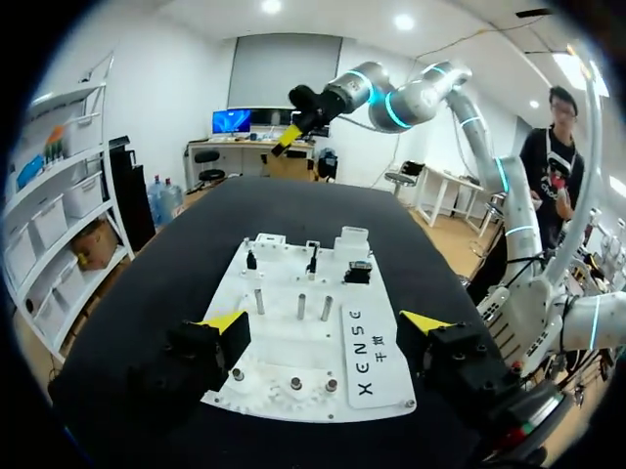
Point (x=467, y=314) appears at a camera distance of 272 millimetres.
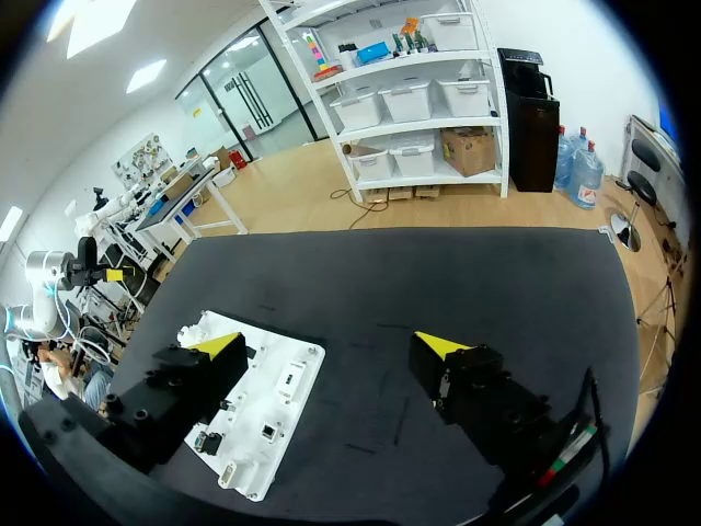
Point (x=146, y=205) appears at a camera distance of 2082 millimetres.
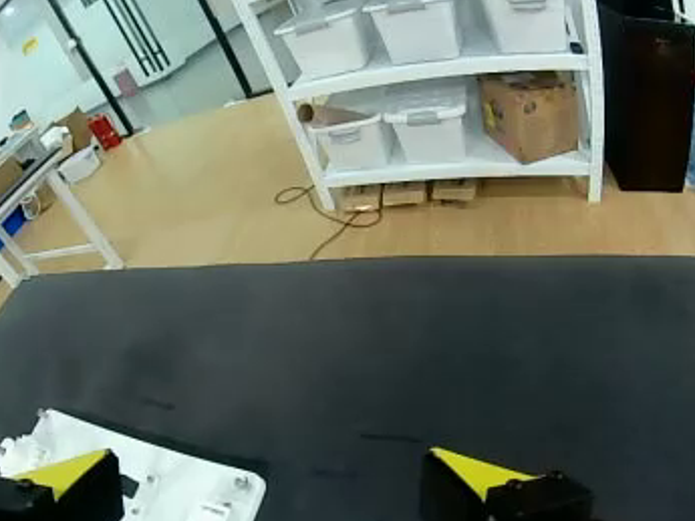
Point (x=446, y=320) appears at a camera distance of 335 millimetres.
